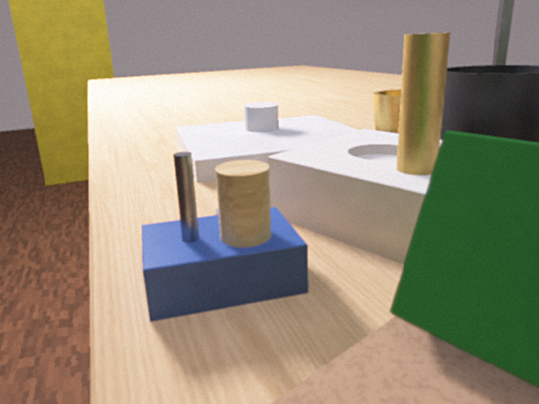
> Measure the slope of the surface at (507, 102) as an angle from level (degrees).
88 deg.
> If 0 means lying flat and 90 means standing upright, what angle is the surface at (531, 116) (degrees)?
88 deg.
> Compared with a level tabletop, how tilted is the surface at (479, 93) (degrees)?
89 deg.
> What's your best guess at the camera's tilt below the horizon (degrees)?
21 deg.
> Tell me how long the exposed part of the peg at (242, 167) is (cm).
3.1 cm.
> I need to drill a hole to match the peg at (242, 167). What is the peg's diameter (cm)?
2.2 cm.
